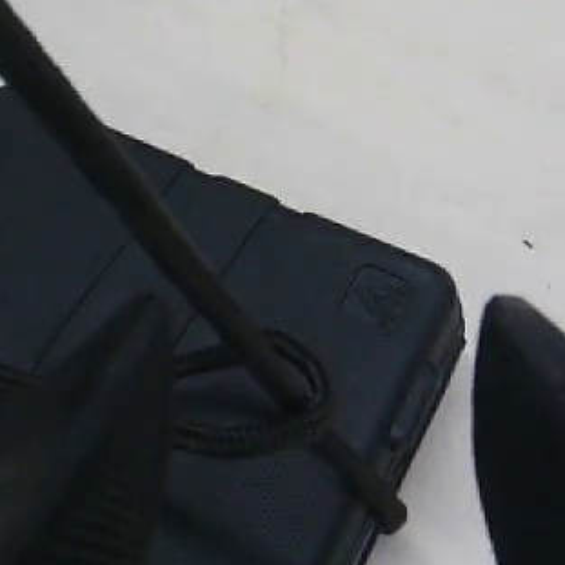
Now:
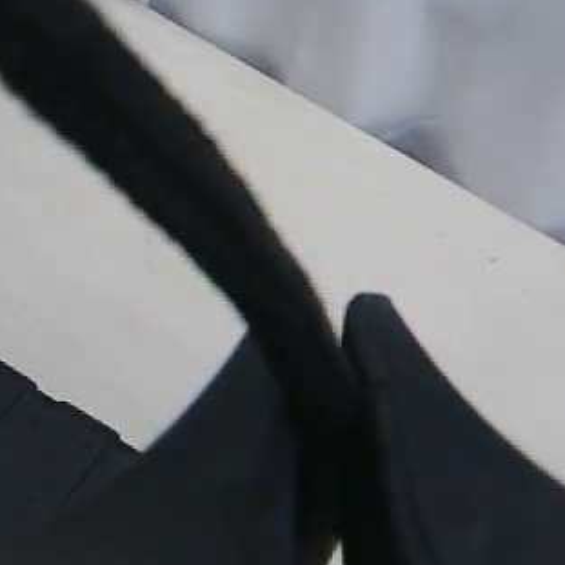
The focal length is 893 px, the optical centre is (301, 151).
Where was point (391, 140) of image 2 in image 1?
out of view
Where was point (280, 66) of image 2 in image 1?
out of view
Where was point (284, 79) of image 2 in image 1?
out of view
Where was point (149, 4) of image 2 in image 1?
out of view
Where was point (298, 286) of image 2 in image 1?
on the gripper
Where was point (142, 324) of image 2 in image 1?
[280, 107]
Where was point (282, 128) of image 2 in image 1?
out of view
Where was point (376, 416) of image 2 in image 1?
on the gripper
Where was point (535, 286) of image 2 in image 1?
out of view
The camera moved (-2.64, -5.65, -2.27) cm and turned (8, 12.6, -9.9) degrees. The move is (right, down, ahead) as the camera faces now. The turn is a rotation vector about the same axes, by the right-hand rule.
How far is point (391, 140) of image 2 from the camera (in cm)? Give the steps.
Same point in image 1: out of view, so can't triangulate
Estimated depth ≈ 57.9 cm
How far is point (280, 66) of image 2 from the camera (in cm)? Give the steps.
Same point in image 1: out of view, so can't triangulate
Estimated depth ≈ 59.3 cm
